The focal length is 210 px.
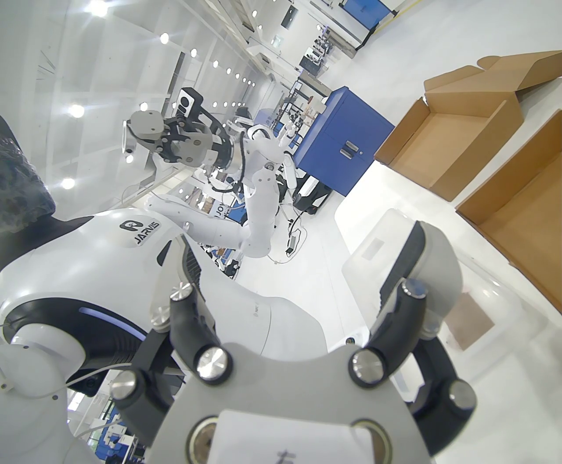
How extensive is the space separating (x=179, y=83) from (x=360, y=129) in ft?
14.103

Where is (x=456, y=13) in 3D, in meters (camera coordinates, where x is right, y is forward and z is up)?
(1.856, 2.154, 2.296)

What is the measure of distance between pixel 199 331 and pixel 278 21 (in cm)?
671.4

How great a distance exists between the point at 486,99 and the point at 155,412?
0.683m

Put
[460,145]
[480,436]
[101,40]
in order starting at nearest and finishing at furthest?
1. [480,436]
2. [460,145]
3. [101,40]

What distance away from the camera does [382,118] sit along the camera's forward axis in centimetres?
138.1

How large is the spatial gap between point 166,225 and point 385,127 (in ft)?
4.842

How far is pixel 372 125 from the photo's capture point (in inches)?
54.37

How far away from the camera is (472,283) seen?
0.348 metres

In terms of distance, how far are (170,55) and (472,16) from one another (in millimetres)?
4302

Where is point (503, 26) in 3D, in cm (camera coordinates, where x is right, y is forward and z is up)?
(168.9, 147.8, 153.1)

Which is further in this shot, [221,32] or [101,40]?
[221,32]

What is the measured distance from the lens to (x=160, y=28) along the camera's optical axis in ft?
9.851

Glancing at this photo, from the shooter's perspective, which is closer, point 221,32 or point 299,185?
point 299,185

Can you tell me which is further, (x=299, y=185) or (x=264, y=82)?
(x=264, y=82)

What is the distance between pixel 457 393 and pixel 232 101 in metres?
6.300

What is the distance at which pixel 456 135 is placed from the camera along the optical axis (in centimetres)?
52.5

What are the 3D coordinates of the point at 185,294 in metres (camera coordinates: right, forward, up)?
(-0.040, 0.079, -0.029)

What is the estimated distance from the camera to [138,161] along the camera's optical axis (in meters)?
4.078

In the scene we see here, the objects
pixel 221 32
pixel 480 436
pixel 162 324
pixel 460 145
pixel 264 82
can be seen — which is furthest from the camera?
pixel 264 82

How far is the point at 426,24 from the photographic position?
2.646 m

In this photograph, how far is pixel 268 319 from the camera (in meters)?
0.469

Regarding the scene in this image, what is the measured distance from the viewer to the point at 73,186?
3003 millimetres
